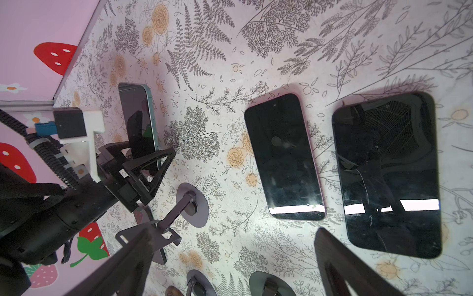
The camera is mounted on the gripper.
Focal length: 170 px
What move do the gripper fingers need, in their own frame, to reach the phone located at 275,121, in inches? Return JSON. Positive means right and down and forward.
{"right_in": 1.9, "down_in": -0.9, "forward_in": 5.0}
